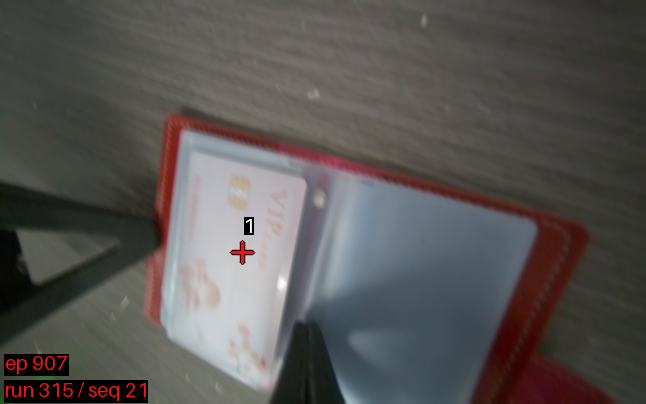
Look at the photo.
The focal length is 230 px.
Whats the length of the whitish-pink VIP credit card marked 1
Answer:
about 8.4 cm
